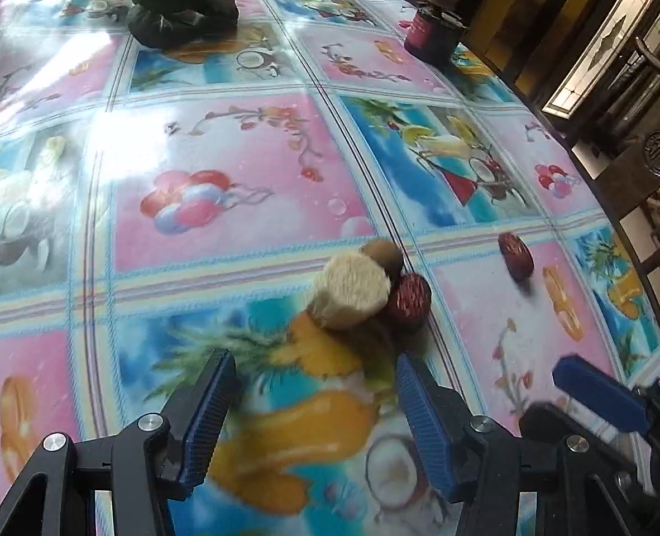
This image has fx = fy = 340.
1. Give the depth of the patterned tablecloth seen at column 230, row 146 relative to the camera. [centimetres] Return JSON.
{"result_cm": 18.2}
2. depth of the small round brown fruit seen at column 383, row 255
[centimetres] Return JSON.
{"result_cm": 14.6}
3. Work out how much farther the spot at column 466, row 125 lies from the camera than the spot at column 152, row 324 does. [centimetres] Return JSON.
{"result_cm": 14.1}
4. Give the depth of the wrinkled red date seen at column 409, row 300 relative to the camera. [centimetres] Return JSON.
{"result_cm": 14.6}
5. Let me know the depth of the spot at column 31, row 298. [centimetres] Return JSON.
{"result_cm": 11.2}
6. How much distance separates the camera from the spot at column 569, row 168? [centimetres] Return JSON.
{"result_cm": 27.7}
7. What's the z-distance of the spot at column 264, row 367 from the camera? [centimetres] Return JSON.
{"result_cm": 13.1}
